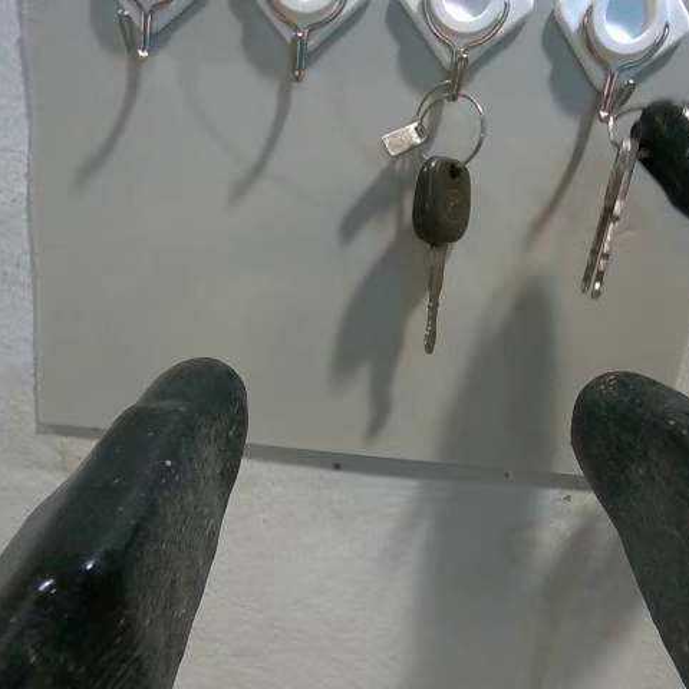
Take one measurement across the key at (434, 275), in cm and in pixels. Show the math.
Physical span ~ 8.1 cm
Edges: (426, 350), (447, 158)
Span in the image = sqrt((447 - 426)**2 + (350 - 158)**2) = 193 px
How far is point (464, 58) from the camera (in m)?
0.223
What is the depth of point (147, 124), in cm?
23.5
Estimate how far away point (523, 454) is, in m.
0.278
